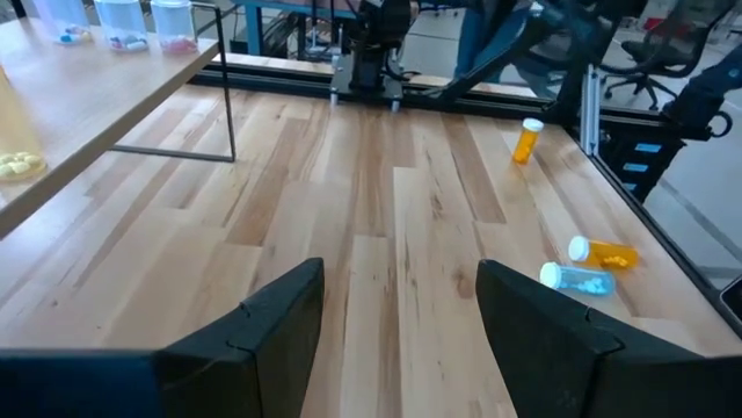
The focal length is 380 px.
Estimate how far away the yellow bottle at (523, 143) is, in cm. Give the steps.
Physical size ≈ 6.2 cm
Opposite edges: (516, 161), (535, 120)
Apparent size = √((535 - 516)² + (161 - 120)²) = 45 px
Depth = focal length · physical size / apparent size = 380 · 6.2 / 45 = 52.4 cm
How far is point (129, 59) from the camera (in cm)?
31.7
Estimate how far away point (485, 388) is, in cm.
27.7
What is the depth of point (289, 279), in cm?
8.8
